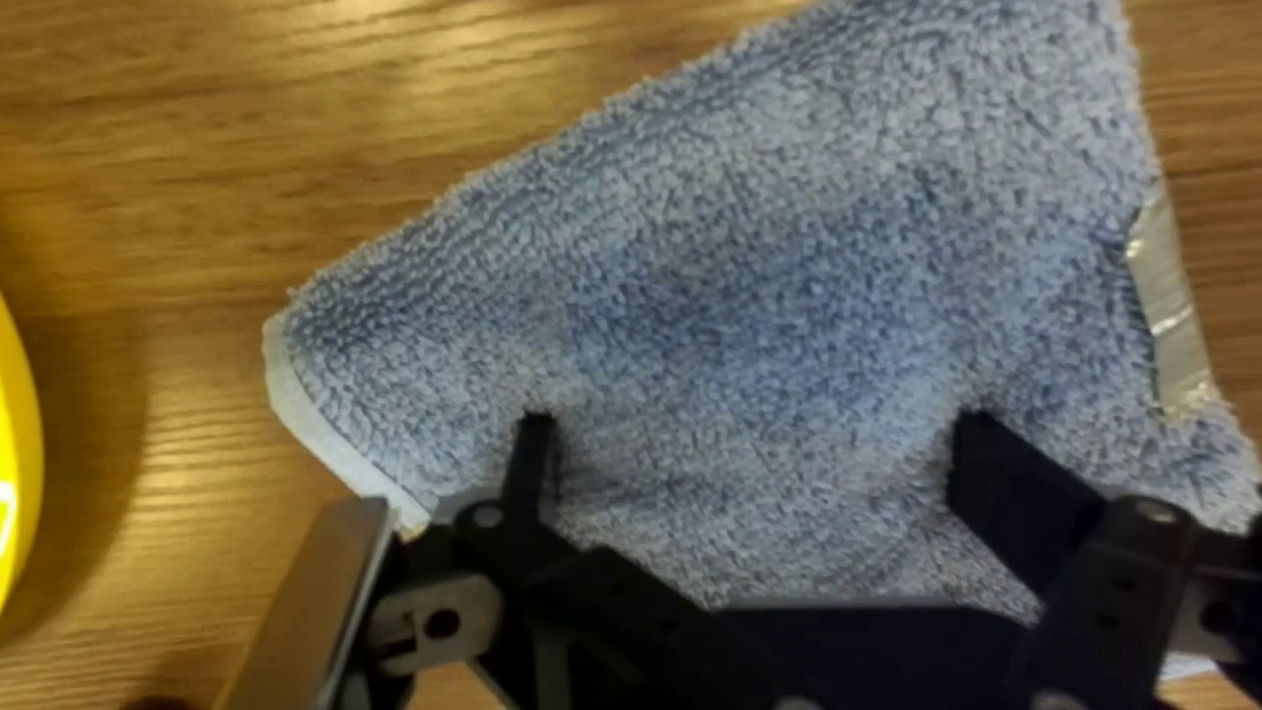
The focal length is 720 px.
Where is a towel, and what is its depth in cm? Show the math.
Pixel: (770, 275)
Endpoints: (346, 482), (1175, 236)
Apparent size = sqrt((1175 - 346)^2 + (482 - 236)^2) = 865 px
Actual size ≈ 18.3 cm
Distance from the camera = focal length * actual size / apparent size = 720 * 18.3 / 865 = 15.2 cm
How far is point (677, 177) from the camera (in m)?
0.143
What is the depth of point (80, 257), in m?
0.160
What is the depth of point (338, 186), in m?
0.154
